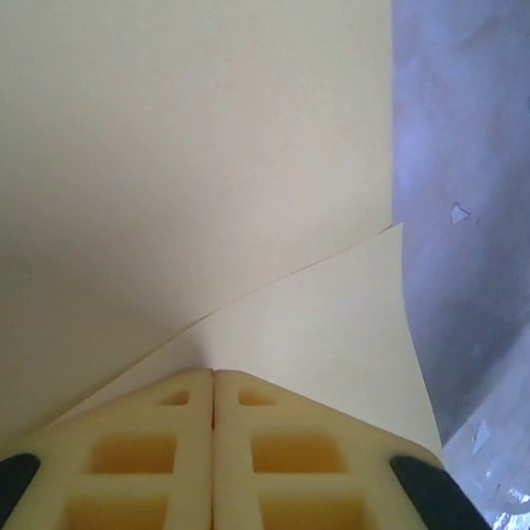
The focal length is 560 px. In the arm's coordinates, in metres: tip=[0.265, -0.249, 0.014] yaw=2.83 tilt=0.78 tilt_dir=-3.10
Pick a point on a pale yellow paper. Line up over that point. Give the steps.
Pale yellow paper: pixel (93, 74)
Going straight down, the gripper lands at: (204, 393)
Offset right in the picture ≈ -0.020 m
Offset up in the picture ≈ 0.053 m
Picture right, in the arm's axes = (cos(yaw), sin(yaw)) = (cos(2.83), sin(2.83)) = (-0.952, 0.307)
Picture up, in the arm's axes = (-sin(yaw), cos(yaw)) = (-0.307, -0.952)
Move = offset right × picture right + offset up × picture up = -0.020 × (-0.952, 0.307) + 0.053 × (-0.307, -0.952) = (0.003, -0.057) m
Target = tip + move = (0.265, -0.249) + (0.003, -0.057) = (0.268, -0.306) m
Length of the move = √(0.003² + (-0.057)²) = 0.057 m
Lined up to begin with (within 0.02 m)? 0.057 ≥ 0.02, so no
